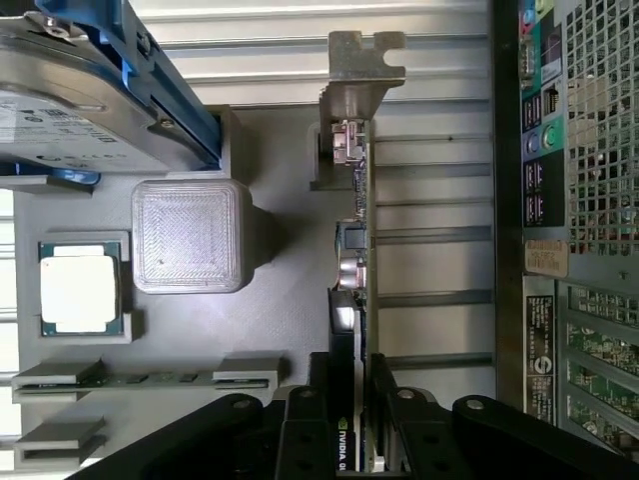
Work out which of pixel (514, 192) and pixel (579, 149) is closer to the camera. -> Pixel (579, 149)
How far back from the lens is pixel (112, 249), in inches? Round it. -> Approximately 9 inches
I'm trying to figure out if the single grey moulded holder seen at (271, 301) or pixel (25, 68) is closer to the camera. Which? -> Pixel (25, 68)
Which sits in front relative to the camera, pixel (440, 462) or pixel (264, 95)? -> Pixel (440, 462)
What's the depth to pixel (3, 354), in inches? Round it. -> Approximately 9 inches
